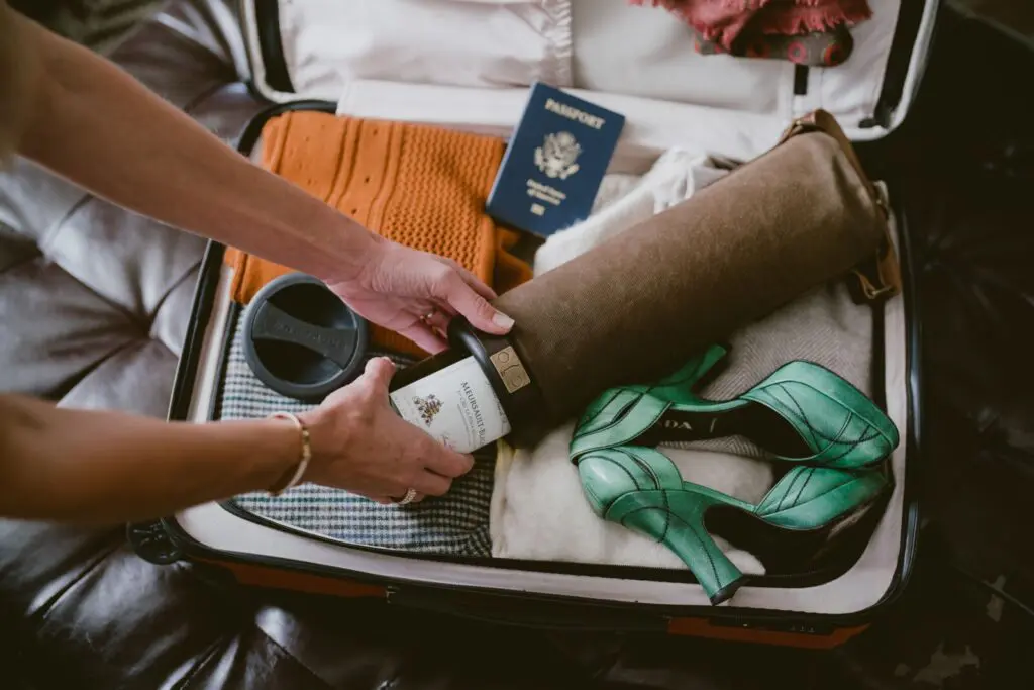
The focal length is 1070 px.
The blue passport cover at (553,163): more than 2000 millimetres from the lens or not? Nope
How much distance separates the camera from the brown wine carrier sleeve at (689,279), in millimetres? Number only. 850
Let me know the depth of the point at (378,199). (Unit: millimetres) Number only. 932
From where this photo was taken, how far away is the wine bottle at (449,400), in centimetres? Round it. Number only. 80
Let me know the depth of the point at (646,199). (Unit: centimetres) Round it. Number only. 95
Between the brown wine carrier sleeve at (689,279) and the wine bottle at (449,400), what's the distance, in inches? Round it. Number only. 8
